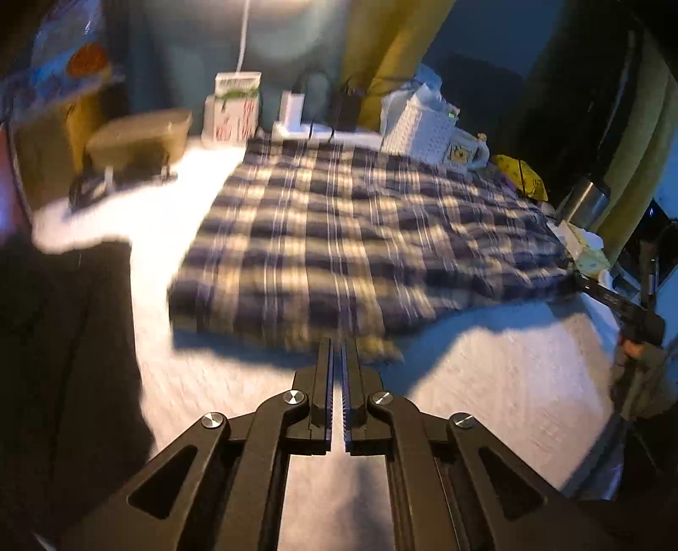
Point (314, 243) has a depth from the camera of 201 millimeters.
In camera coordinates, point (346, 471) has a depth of 119 millimeters.
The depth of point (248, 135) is 320 millimeters.
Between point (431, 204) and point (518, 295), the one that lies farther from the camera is point (431, 204).
